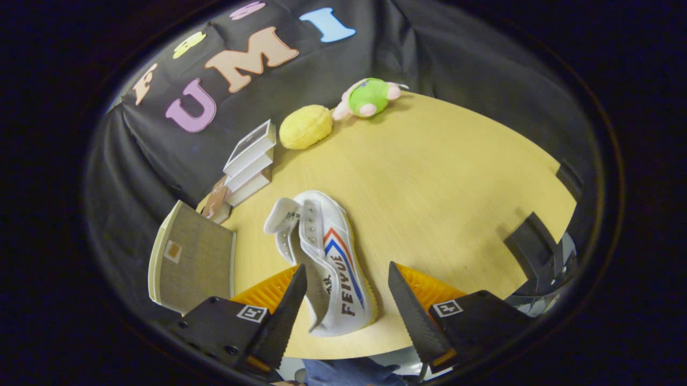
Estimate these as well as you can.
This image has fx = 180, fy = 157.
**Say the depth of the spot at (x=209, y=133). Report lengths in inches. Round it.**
The spot at (x=209, y=133) sits about 27in away.

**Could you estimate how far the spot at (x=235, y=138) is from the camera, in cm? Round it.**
About 77cm.

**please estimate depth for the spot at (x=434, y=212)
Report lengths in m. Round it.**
About 0.21m from the camera.

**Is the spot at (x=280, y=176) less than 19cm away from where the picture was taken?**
No

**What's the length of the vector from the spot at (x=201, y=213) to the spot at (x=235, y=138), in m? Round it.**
I get 0.49m.

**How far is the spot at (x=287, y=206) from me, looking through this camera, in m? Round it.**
Close to 0.20m.

